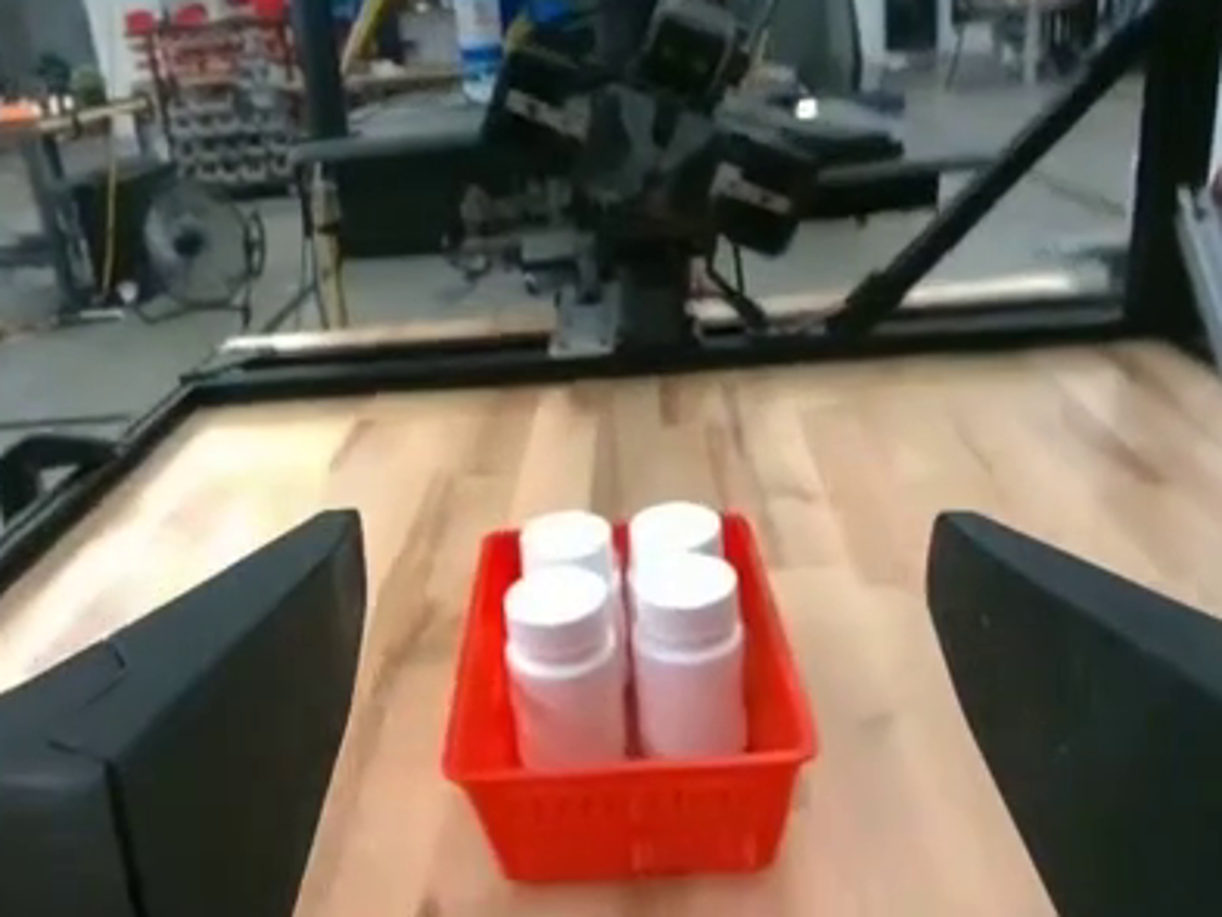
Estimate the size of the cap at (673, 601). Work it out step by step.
Real size ≈ 3.6 cm
Edge pixels: (635, 601), (735, 601)
Size in pixels = 735 − 635 = 100 px
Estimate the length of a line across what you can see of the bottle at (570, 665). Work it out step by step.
Real size ≈ 4.2 cm
Edge pixels: (507, 674), (621, 659)
Size in pixels = √((621 − 507)² + (674 − 659)²) = 115 px
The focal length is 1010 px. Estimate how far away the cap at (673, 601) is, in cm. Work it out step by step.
Distance from the camera = focal length × real size / size in pixels = 1010 × 3.6 / 100 = 36.4 cm
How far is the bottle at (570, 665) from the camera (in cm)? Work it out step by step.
Distance from the camera = focal length × real size / size in pixels = 1010 × 4.2 / 115 = 36.9 cm
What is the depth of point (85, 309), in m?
3.676
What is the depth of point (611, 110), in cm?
54.7
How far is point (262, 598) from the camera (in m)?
0.081
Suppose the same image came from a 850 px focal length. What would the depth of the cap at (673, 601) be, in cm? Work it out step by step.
Distance from the camera = focal length × real size / size in pixels = 850 × 3.6 / 100 = 30.6 cm
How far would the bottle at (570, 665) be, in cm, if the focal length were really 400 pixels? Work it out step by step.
Distance from the camera = focal length × real size / size in pixels = 400 × 4.2 / 115 = 14.6 cm
